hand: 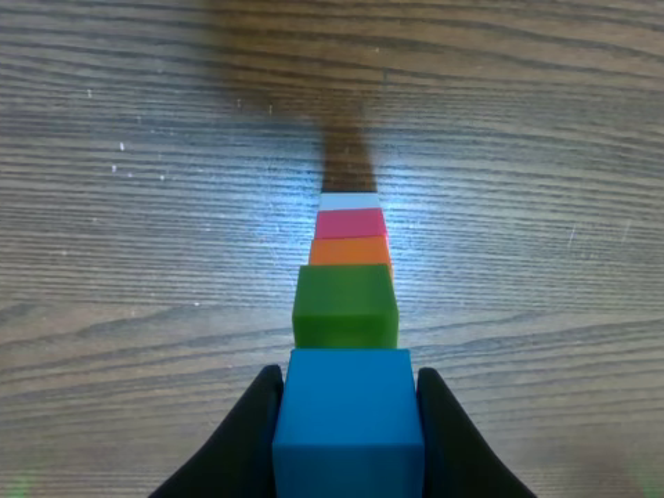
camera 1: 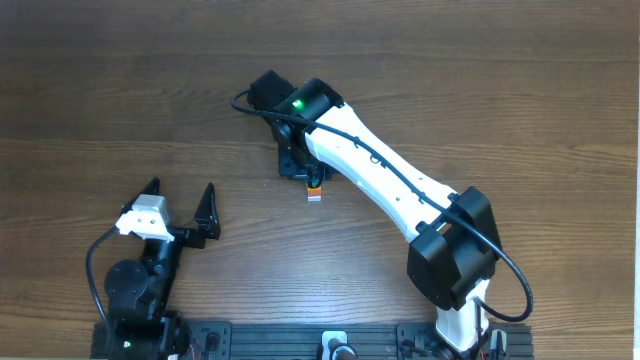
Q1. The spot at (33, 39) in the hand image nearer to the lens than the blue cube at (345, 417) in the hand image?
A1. nope

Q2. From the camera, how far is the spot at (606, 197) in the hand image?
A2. about 204 millimetres

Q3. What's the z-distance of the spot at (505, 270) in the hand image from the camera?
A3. about 221 millimetres

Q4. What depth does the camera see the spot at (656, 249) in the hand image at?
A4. about 215 millimetres

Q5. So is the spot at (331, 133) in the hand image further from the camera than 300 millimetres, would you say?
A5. nope

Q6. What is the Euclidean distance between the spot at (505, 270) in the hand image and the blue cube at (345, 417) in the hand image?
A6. about 166 millimetres

